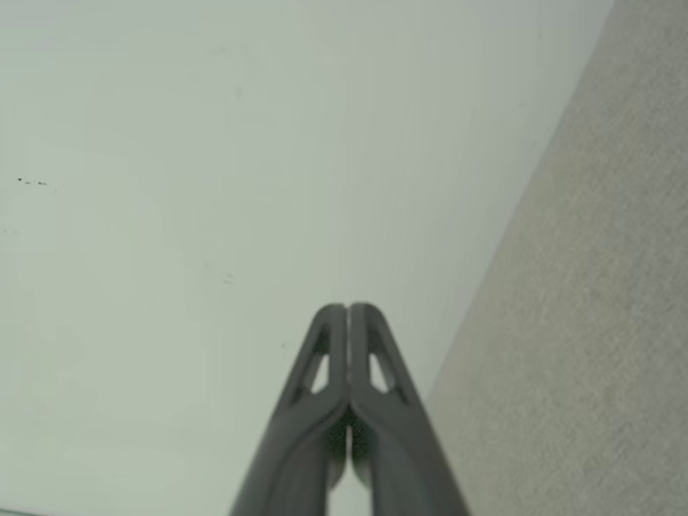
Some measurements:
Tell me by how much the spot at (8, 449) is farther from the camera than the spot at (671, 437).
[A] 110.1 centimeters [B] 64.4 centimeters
B
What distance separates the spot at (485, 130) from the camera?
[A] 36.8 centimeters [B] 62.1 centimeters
B
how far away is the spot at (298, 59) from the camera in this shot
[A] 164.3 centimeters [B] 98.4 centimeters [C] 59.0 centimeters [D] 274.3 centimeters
C
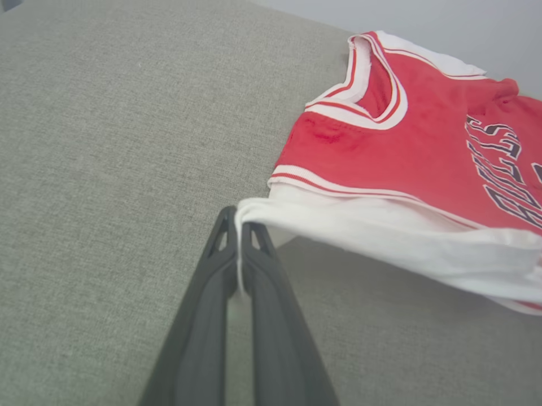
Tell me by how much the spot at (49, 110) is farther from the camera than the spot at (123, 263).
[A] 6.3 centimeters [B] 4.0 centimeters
B
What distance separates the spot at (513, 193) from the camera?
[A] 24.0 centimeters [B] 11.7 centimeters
A
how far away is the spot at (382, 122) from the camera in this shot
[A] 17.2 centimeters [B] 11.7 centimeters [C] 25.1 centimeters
C
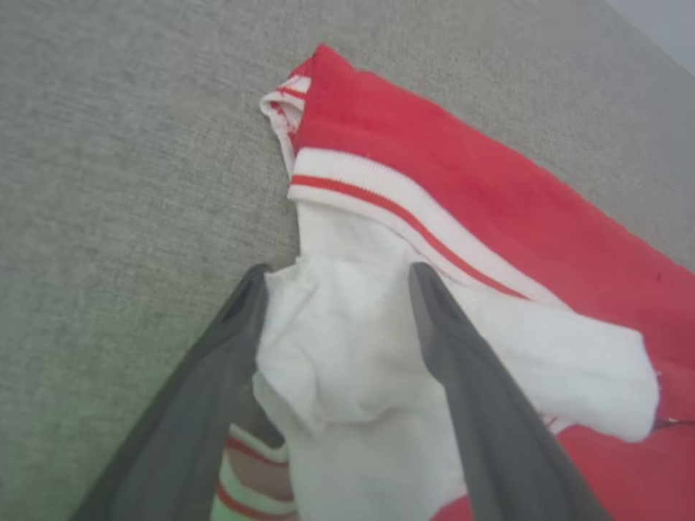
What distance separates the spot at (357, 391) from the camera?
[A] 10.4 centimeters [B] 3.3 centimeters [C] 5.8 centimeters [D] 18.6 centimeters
A
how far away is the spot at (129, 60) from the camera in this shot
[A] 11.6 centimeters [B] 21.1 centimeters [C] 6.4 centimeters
A
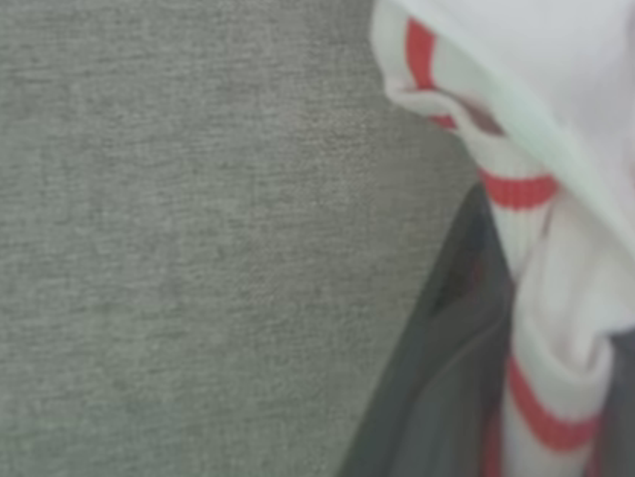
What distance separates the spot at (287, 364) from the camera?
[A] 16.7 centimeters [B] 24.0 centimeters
A
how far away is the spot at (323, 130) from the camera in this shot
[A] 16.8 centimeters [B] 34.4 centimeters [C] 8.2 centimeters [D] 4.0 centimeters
A
